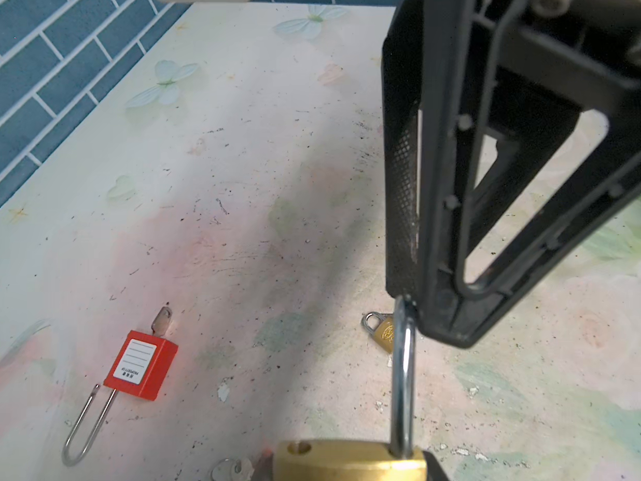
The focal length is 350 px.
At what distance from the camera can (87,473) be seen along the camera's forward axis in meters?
0.276

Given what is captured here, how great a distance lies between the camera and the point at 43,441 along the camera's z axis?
0.299 m

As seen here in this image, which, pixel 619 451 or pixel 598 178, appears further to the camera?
pixel 619 451

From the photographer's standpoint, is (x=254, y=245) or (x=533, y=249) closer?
(x=533, y=249)

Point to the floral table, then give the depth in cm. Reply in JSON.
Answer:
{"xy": [237, 169], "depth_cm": 42.0}

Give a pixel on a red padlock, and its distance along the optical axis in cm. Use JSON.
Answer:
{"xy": [140, 365], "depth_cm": 29.2}

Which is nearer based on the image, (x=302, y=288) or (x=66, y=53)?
(x=302, y=288)

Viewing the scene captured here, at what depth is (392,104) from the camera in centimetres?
11.1

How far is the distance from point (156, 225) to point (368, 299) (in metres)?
0.254

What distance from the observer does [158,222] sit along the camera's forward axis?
404 millimetres

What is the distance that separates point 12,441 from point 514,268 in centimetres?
41.3

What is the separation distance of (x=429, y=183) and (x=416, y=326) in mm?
37

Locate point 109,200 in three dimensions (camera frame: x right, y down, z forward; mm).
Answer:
(-251, -43, 443)

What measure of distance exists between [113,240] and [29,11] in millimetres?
325

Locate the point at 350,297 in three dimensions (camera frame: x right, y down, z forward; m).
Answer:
(0.027, 0.048, 0.303)

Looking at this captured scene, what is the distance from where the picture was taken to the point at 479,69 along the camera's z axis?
64 millimetres

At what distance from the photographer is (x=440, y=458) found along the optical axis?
0.735 ft

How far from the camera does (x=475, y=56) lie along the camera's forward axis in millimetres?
64

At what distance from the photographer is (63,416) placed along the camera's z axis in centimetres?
30.7
